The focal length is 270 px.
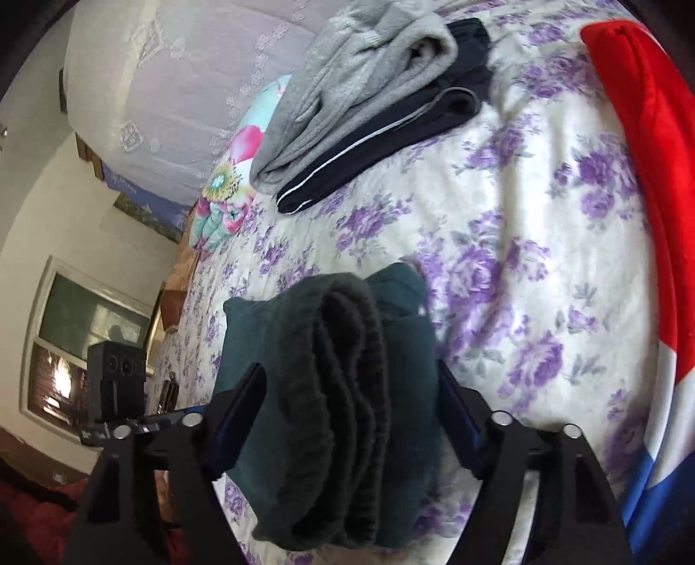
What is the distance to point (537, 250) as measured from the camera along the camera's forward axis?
0.283 ft

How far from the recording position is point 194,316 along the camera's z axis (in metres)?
0.548

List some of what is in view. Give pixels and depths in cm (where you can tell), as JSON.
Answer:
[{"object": "folded dark pants", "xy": [382, 126], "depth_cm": 17.2}, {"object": "red garment", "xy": [643, 144]}]

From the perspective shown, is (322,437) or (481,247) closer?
(322,437)

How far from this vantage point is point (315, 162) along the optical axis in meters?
0.225

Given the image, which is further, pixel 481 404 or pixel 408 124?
pixel 408 124

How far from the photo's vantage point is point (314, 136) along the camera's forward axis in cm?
20.1

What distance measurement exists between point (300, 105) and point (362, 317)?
0.182 metres

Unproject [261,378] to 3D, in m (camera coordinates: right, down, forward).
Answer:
(-0.036, 0.034, 0.102)

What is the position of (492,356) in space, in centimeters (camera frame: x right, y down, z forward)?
(5.4, 2.3, 8.7)

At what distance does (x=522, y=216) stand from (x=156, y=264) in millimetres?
1997

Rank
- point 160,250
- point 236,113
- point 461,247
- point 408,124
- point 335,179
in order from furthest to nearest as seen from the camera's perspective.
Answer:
point 160,250
point 236,113
point 335,179
point 408,124
point 461,247

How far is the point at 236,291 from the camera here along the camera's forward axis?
1.145 feet

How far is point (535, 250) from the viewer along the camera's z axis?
0.285 feet

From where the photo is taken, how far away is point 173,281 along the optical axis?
757 mm

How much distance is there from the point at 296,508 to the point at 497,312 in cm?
10.1

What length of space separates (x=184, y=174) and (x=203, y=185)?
0.342 ft

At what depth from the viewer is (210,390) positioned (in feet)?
1.008
